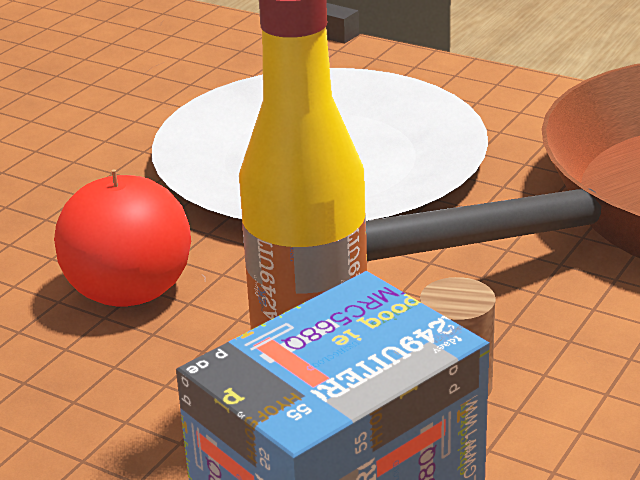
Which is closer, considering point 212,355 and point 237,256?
point 212,355

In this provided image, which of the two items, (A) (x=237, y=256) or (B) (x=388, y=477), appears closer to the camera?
(B) (x=388, y=477)

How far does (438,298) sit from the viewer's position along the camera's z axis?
2.334ft

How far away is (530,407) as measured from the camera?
72.2cm

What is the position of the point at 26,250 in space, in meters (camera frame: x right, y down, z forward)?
(-0.185, 0.007, 0.874)

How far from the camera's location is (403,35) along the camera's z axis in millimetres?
2535

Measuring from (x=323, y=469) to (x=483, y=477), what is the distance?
9.5 cm

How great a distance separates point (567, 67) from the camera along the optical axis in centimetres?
266.2

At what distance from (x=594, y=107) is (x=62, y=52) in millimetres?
443

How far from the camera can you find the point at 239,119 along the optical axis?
99.9cm

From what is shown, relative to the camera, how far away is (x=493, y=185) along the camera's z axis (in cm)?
92.1

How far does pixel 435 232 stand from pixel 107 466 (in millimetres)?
216

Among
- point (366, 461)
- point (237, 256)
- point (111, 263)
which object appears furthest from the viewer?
point (237, 256)

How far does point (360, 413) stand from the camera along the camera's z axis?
471mm

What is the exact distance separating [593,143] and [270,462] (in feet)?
1.748

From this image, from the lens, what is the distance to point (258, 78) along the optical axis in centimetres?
103.5

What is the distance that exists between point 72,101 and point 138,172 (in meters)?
0.132

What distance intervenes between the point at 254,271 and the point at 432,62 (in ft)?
1.517

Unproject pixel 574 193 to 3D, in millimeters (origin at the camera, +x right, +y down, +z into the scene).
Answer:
(150, -27, 816)

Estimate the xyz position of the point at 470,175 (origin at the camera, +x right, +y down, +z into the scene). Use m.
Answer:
(0.097, -0.042, 0.897)

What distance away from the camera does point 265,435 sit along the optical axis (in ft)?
1.523

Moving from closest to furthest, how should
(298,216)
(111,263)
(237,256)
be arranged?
(298,216), (111,263), (237,256)

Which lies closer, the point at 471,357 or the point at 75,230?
the point at 471,357
